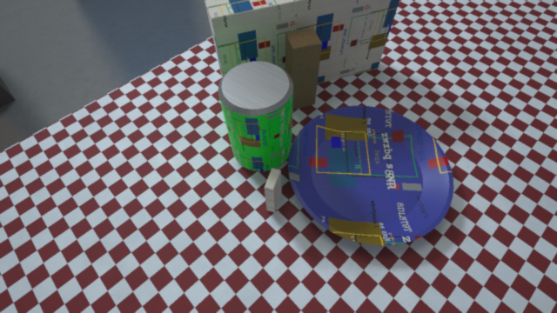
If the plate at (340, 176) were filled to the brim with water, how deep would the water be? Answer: 0.013m
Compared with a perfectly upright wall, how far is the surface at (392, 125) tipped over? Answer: 60°
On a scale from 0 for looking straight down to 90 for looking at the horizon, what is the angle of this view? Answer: 33°
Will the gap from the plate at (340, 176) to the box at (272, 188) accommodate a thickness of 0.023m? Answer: no
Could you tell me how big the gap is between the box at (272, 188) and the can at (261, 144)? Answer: 0.027m
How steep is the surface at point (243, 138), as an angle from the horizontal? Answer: 90°
